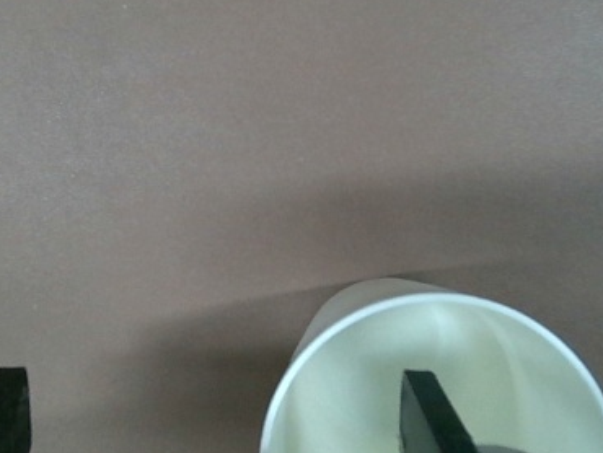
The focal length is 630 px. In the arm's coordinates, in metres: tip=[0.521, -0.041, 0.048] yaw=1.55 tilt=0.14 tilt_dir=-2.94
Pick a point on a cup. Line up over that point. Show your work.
Cup: at (522, 391)
Where the gripper would land: (230, 354)
Offset right in the image ≈ 0.092 m
Offset up in the image ≈ -0.007 m
Image right, in the arm's axes = (cos(yaw), sin(yaw)) = (cos(1.55), sin(1.55)) = (0.021, 1.000)
Image up, in the arm's axes = (-sin(yaw), cos(yaw)) = (-1.000, 0.021)
Move = offset right × image right + offset up × image up = 0.092 × (0.021, 1.000) + (-0.007) × (-1.000, 0.021) = (0.009, 0.092) m
New position = tip + move = (0.521, -0.041) + (0.009, 0.092) = (0.530, 0.051) m
Length of the move = √(0.009² + 0.092²) = 0.092 m
Lined up already (within 0.02 m)? 0.092 ≥ 0.02, so no
